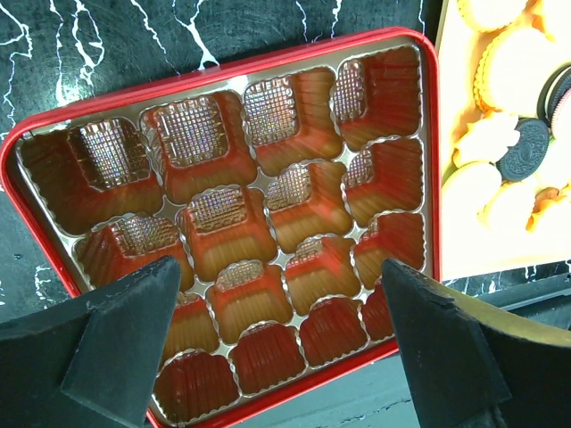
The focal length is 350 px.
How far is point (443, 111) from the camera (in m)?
0.227
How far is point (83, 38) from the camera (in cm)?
15.8
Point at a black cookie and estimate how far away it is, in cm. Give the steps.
Location: (522, 160)
Edges: (510, 180), (541, 120)
Size in pixels = √((541 − 510)² + (180 − 120)²) = 68 px
Real size ≈ 4.6 cm
Distance from the camera = focal length × real size ÷ size in pixels = 350 × 4.6 ÷ 68 = 23.7 cm
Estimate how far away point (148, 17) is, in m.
0.163
